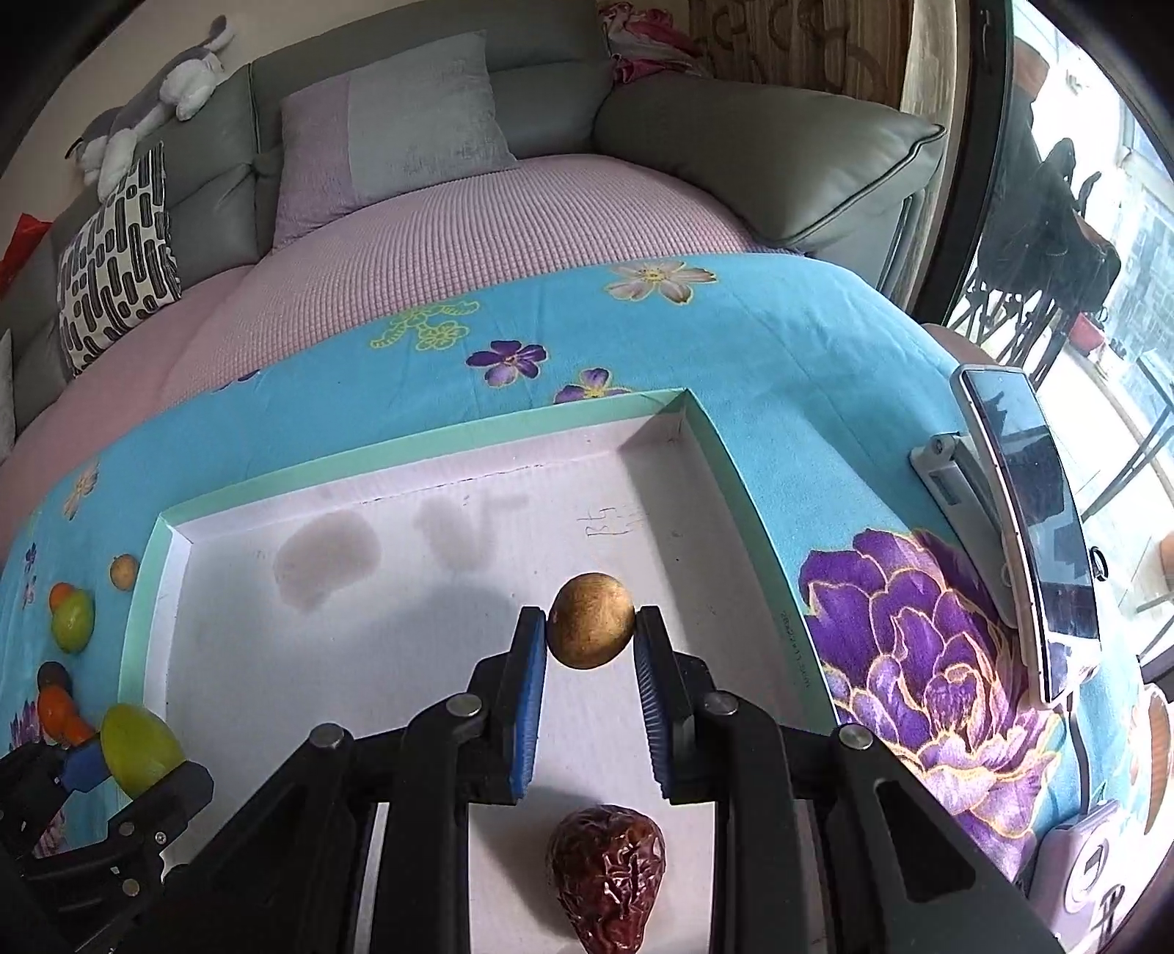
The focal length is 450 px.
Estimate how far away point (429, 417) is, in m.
0.228
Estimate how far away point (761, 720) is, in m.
0.069
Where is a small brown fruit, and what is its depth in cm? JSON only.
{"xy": [591, 621], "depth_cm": 10.9}
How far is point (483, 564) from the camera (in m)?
0.174
